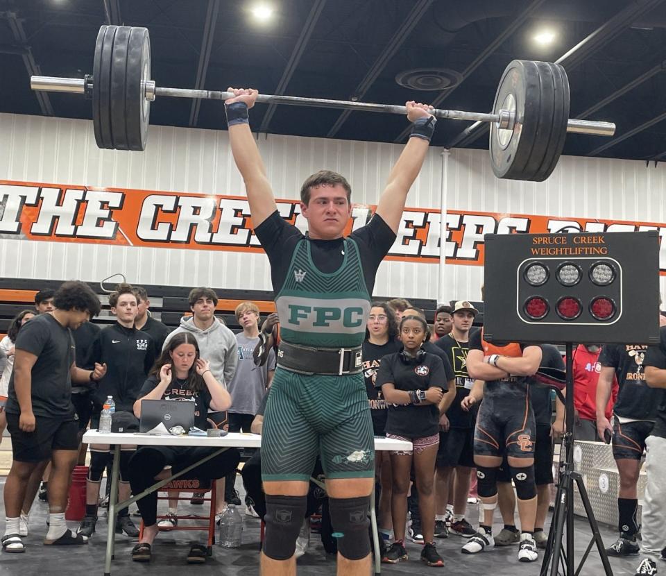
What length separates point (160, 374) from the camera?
171 inches

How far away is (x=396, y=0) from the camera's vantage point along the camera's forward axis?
727 centimetres

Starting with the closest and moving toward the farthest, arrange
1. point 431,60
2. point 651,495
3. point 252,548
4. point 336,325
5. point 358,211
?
point 336,325 → point 651,495 → point 252,548 → point 431,60 → point 358,211

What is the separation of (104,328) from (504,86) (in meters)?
3.00

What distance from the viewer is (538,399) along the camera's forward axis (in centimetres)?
471

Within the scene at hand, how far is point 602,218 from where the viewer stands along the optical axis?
11.0m

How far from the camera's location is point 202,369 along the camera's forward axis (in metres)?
4.38

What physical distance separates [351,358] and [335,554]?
2.25 metres

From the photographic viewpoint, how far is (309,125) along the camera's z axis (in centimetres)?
1031

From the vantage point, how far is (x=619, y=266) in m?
3.10

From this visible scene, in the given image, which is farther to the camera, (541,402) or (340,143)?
(340,143)

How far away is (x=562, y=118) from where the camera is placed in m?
3.36

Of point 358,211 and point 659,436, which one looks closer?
point 659,436

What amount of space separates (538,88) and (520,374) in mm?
1712

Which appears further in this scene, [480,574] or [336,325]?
[480,574]

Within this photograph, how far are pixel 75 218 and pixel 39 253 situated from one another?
2.13 feet

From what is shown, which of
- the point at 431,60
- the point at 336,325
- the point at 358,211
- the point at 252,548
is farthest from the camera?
the point at 358,211

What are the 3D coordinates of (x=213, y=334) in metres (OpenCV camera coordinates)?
(-0.86, 0.34, 5.32)

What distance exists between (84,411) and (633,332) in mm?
3621

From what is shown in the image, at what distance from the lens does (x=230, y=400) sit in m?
4.52

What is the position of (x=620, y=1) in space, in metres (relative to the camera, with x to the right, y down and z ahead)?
(2.65, -2.64, 6.84)

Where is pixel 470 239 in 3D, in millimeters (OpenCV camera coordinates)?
(1974, -691, 10648)

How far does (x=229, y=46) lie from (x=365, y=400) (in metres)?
6.74
